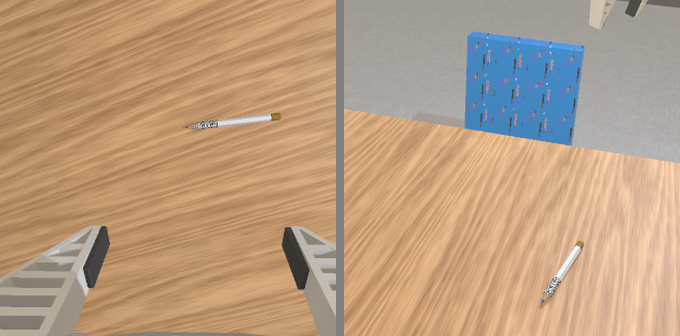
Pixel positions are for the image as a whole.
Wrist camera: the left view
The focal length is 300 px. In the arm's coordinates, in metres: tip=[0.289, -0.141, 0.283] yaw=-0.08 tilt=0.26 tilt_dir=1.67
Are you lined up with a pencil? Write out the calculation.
Pencil: pixel (235, 121)
Spot straight below the gripper: (206, 143)
Gap right in the image ≈ 0.032 m
Gap up in the image ≈ 0.026 m
Image right, in the arm's axes = (cos(yaw), sin(yaw)) = (cos(-0.08), sin(-0.08)) = (0.997, -0.080)
Image up, in the arm's axes = (-sin(yaw), cos(yaw)) = (0.080, 0.997)
Move = gap right × image right + gap up × image up = 0.032 × (0.997, -0.080) + 0.026 × (0.080, 0.997) = (0.034, 0.023) m
Target = tip + move = (0.289, -0.141) + (0.034, 0.023) = (0.323, -0.118) m
Length of the move = √(0.034² + 0.023²) = 0.041 m
Lined up (within 0.02 m)? 0.041 ≥ 0.02, so no
